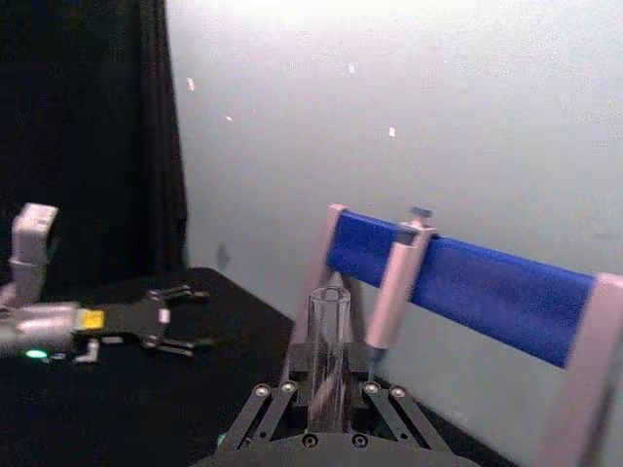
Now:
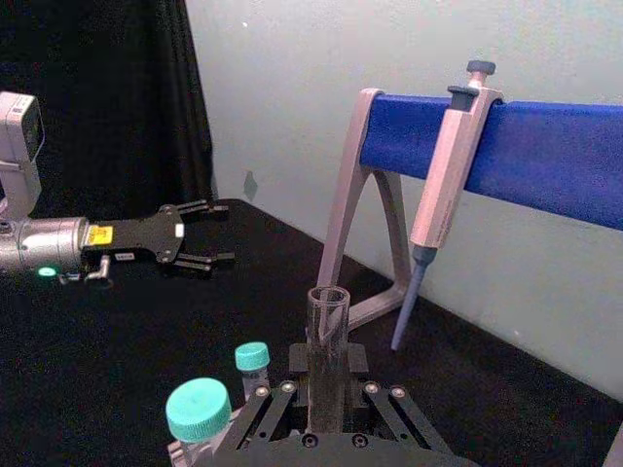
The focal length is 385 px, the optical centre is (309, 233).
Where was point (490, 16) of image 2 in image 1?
[433, 154]
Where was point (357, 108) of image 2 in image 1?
[327, 218]
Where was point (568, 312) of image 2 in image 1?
[500, 399]
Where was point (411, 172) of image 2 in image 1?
[369, 280]
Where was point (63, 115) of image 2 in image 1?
[46, 182]
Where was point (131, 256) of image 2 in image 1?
[118, 339]
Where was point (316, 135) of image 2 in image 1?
[289, 222]
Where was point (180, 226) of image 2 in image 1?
[164, 311]
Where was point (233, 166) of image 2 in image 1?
[207, 237]
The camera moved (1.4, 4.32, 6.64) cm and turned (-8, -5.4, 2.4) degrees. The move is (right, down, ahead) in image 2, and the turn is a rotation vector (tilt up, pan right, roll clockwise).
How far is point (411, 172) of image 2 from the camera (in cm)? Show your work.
Match in image 1: (369, 280)
Lens distortion: small
Without the rotation = (369, 280) rotated by (8, 5.4, -2.4) degrees = (407, 223)
Parallax in y = 223 − 172 = 51 px
Pixels from centre = 223 − 233 = -10 px
Depth = (focal length × move down − pixels from centre × move ahead) / parallax = (385 × 4.32 − (-10) × 6.64) / 51 = (1663.2 − (-66.4)) / 51 = 1729.6 / 51 = 33.9 cm
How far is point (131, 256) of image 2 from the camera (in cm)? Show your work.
Match in image 1: (118, 339)
Lens distortion: small
Without the rotation = (118, 339) rotated by (8, 5.4, -2.4) degrees = (169, 287)
Parallax in x = 169 − 131 = 38 px
Pixels from centre = 169 − 309 = -140 px
Depth = (focal length × move right − pixels from centre × move ahead) / parallax = (385 × 1.4 − (-140) × 6.64) / 38 = (539 − (-929.6)) / 38 = 1468.6 / 38 = 38.6 cm
